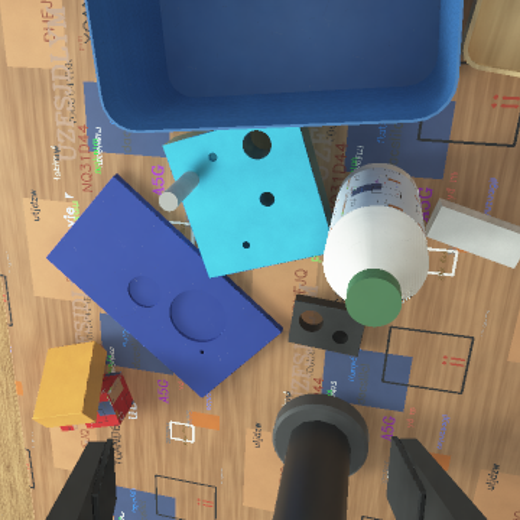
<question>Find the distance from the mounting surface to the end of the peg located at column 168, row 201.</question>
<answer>approx. 57mm</answer>
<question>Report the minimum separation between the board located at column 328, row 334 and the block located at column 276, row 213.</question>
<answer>approx. 43mm</answer>
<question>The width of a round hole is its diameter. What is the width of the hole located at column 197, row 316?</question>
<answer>approx. 55mm</answer>
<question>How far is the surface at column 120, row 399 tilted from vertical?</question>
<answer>approx. 0°</answer>
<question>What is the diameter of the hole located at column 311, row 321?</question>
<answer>approx. 21mm</answer>
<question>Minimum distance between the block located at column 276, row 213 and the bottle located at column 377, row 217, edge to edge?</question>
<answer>approx. 6mm</answer>
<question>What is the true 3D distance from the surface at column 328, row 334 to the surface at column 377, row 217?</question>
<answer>approx. 190mm</answer>
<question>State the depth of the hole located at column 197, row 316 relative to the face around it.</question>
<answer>approx. 4mm</answer>
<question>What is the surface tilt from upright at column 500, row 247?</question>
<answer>approx. 90°</answer>
